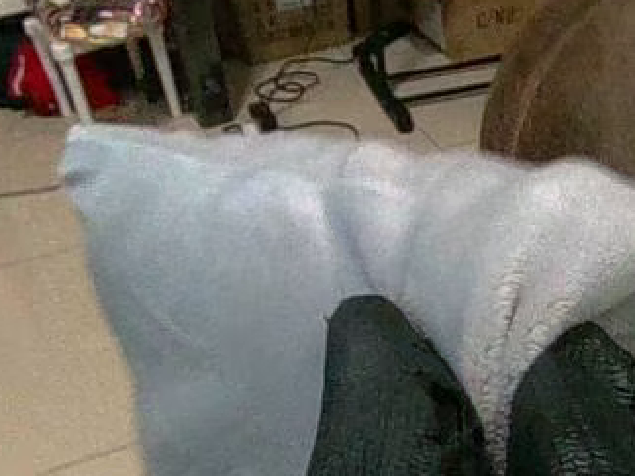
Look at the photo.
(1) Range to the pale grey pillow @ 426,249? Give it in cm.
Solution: Approximately 9.6 cm.
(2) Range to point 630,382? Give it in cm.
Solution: Approximately 6.9 cm.
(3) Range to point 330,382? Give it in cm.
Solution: Approximately 7.6 cm.
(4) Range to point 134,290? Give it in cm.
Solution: Approximately 15.4 cm.
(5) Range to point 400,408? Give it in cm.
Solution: Approximately 6.7 cm.
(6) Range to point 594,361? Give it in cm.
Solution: Approximately 7.1 cm.
